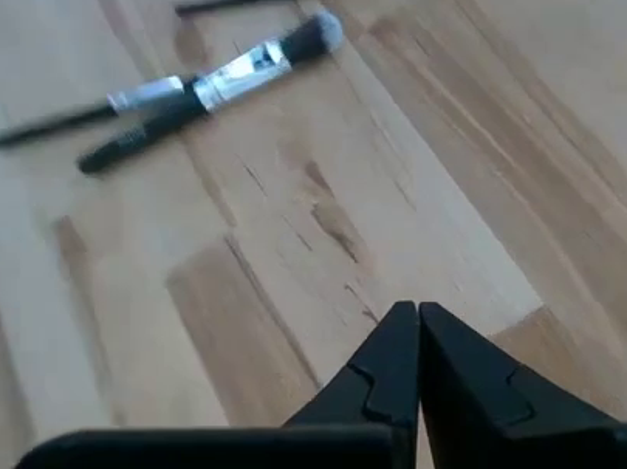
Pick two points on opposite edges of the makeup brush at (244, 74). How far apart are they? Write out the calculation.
True size ≈ 14.7 cm
Edges: (77, 165), (339, 24)
Apparent size = √((339 − 77)² + (165 − 24)²) = 298 px
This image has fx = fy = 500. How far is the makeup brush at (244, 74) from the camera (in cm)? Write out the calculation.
Depth = focal length × true size ÷ apparent size = 500 × 14.7 ÷ 298 = 24.7 cm
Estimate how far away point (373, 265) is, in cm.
20.4
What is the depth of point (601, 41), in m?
0.200
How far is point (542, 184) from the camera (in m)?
0.193
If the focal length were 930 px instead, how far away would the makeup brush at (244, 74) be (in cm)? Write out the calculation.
Depth = focal length × true size ÷ apparent size = 930 × 14.7 ÷ 298 = 45.9 cm
